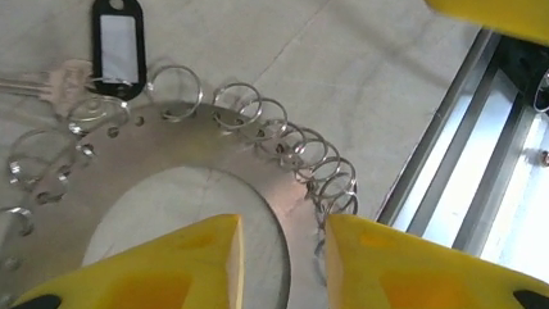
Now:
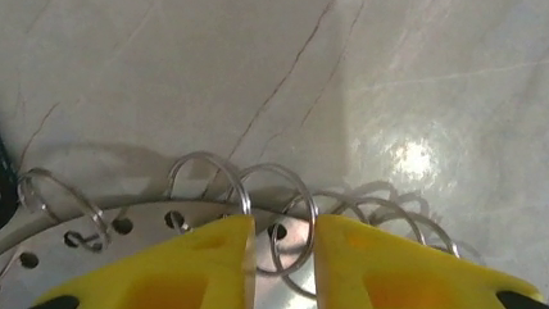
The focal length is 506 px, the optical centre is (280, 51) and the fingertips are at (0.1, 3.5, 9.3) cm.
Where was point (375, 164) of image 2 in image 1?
[301, 116]
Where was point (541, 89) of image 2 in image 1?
[362, 99]
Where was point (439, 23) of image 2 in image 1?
[325, 62]
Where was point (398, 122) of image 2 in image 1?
[310, 99]
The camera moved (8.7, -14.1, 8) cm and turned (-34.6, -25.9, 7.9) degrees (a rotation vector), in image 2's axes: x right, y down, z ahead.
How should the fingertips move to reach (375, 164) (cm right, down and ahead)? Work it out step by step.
In image 1: (301, 116)
Lens distortion: small
With the camera's turn undone = (301, 116) rotated by (34.6, 25.9, -7.9) degrees = (566, -256)
Disparity in y = -256 - 164 = -420 px
Pixels from centre = -256 - 51 = -307 px
Depth = (focal length * move down - pixels from centre * move ahead) / disparity = (506 * (-14.1) - (-307) * 8) / (-420) = (-7134.6 - (-2456)) / (-420) = -4678.6 / (-420) = 11.1 cm
Right of the camera = (x - centre x) * depth / focal length = (375 - 280) * 11.1 / 506 = 2.1 cm
Down from the camera = (y - centre y) * depth / focal length = (164 - 51) * 11.1 / 506 = 2.5 cm
From the fingertips = (right, down, depth) - fingertips = (2.1, 2.5, 11.1) - (0.1, 3.5, 9.3) = (2.0, -1.0, 1.8) cm
If I closed now, would that point be between the fingertips? no
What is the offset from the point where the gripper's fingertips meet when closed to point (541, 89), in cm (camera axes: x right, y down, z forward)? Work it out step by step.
In image 1: (362, 99)
Lens distortion: small
With the camera's turn undone = (362, 99) rotated by (34.6, 25.9, -7.9) degrees = (666, -306)
Disparity in y = -306 - 89 = -395 px
Pixels from centre = -306 - 51 = -357 px
Depth = (focal length * move down - pixels from centre * move ahead) / disparity = (506 * (-14.1) - (-357) * 8) / (-395) = (-7134.6 - (-2856)) / (-395) = -4278.6 / (-395) = 10.8 cm
Right of the camera = (x - centre x) * depth / focal length = (541 - 280) * 10.8 / 506 = 5.6 cm
Down from the camera = (y - centre y) * depth / focal length = (89 - 51) * 10.8 / 506 = 0.8 cm
From the fingertips = (right, down, depth) - fingertips = (5.6, 0.8, 10.8) - (0.1, 3.5, 9.3) = (5.5, -2.7, 1.5) cm
If I closed now, would that point be between the fingertips? no
